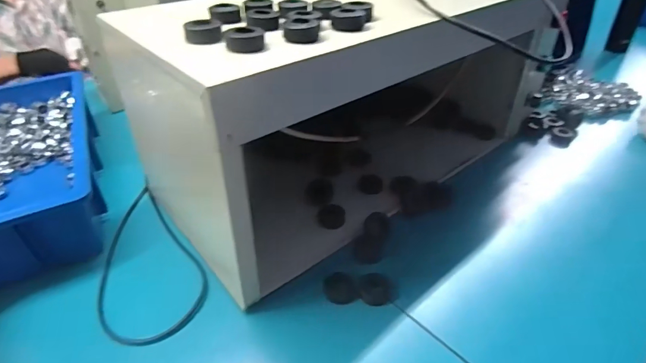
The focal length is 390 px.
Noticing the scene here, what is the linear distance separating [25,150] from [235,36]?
61.7 cm

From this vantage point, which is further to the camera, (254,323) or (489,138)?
(489,138)

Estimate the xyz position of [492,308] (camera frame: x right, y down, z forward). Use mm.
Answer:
(269, 201, 630)

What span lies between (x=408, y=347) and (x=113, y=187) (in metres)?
0.603

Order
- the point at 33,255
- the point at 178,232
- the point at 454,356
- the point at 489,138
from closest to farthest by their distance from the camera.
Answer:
the point at 454,356 < the point at 33,255 < the point at 178,232 < the point at 489,138

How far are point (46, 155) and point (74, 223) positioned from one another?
12.90 inches

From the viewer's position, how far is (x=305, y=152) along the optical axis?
0.650m

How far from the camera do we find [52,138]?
76.2 cm

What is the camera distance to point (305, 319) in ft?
1.513

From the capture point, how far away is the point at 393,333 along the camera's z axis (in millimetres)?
441

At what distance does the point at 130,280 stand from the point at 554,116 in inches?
33.25

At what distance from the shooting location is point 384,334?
44.2 centimetres

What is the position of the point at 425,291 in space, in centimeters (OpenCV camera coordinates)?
(12.5, 13.4, 48.4)

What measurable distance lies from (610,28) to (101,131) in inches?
58.35

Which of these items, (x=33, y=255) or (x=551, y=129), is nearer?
(x=33, y=255)

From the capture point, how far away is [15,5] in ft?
3.770

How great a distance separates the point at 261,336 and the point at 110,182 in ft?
1.593

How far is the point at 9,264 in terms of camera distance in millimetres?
470

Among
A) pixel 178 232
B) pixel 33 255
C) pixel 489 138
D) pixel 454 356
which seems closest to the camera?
pixel 454 356

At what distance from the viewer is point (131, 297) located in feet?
1.629

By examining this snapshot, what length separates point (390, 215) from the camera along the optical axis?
0.578 meters

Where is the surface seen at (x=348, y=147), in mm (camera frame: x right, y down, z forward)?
(46, -61, 698)

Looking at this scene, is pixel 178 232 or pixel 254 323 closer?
pixel 254 323
